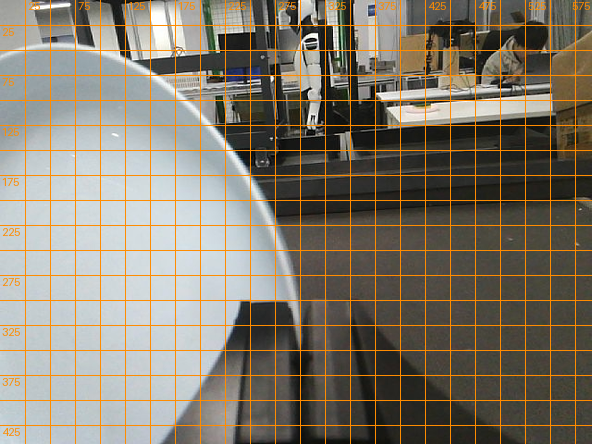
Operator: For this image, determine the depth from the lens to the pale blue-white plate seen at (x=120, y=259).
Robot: The pale blue-white plate seen at (x=120, y=259) sits about 0.156 meters away.
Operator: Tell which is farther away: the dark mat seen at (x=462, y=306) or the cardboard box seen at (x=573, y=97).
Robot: The cardboard box is the farther one.
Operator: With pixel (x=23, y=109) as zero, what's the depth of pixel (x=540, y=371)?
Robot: 0.333 meters behind.
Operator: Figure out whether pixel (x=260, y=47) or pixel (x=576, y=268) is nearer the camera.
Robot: It's pixel (x=576, y=268).
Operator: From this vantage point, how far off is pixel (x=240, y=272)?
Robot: Estimated at 0.143 meters.
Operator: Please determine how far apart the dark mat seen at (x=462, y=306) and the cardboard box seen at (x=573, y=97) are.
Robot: About 0.667 meters, straight-line.
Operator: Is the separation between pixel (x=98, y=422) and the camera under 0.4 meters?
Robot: yes
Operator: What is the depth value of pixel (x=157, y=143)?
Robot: 0.151 meters, roughly.
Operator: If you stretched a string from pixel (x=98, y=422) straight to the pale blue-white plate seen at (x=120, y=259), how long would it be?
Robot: Best guess: 0.055 meters.
